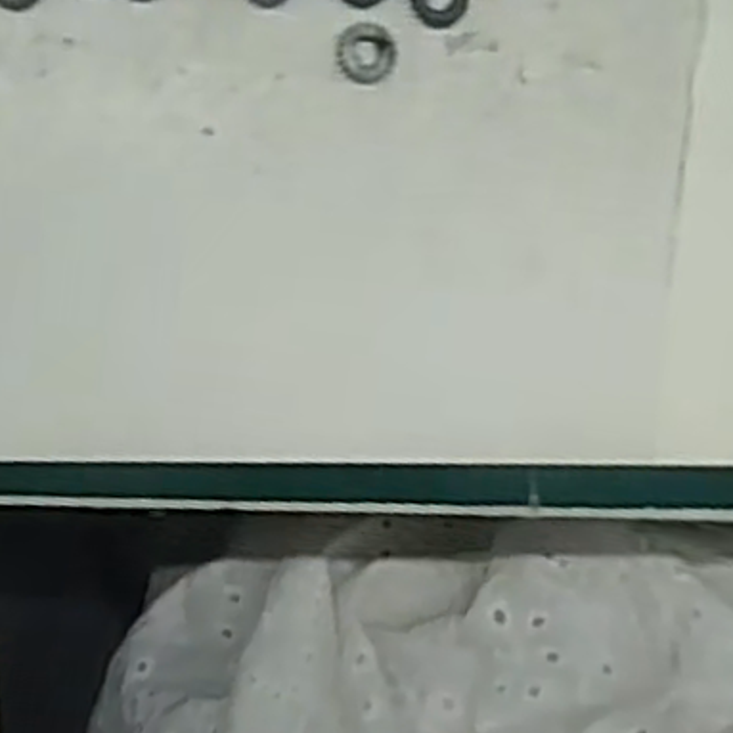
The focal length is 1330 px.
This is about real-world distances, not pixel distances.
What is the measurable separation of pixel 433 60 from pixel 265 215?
4.2 centimetres

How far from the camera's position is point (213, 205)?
241 millimetres

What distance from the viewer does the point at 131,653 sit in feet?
1.44

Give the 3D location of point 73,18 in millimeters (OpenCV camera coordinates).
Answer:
(-53, -62, 237)

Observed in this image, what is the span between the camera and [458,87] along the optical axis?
0.24m

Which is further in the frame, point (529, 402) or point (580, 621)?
point (580, 621)

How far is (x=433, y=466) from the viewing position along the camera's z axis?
257 millimetres

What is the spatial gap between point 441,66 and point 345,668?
207 millimetres

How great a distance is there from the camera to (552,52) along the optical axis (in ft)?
0.81

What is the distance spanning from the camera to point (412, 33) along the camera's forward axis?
24.3 centimetres

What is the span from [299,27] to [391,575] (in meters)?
0.20

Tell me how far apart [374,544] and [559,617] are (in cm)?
6.6

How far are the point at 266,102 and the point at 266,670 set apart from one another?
20.8 cm

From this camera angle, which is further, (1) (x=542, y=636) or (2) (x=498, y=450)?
(1) (x=542, y=636)

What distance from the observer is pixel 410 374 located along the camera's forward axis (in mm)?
253

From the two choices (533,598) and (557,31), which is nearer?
(557,31)

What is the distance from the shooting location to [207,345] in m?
0.24

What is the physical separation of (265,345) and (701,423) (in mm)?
87

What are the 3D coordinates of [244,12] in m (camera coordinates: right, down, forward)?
(-0.022, -0.064, 0.240)

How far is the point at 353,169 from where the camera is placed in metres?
0.24

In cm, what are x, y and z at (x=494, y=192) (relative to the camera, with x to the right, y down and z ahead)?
(2.4, -3.2, 25.0)
